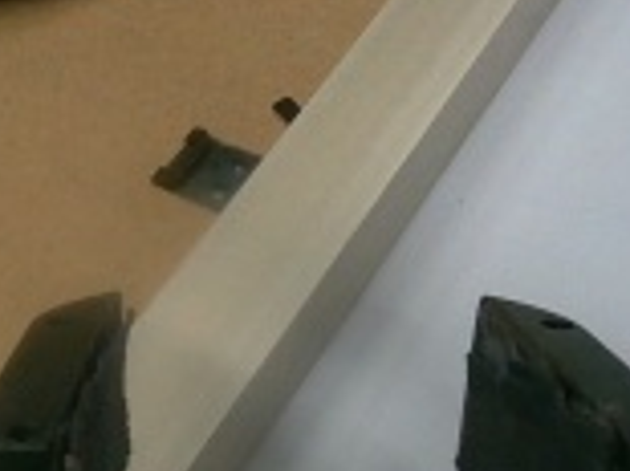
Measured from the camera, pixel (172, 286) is 0.144 meters away.
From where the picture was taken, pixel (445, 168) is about 0.178 meters away.
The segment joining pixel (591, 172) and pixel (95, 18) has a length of 0.108 meters.
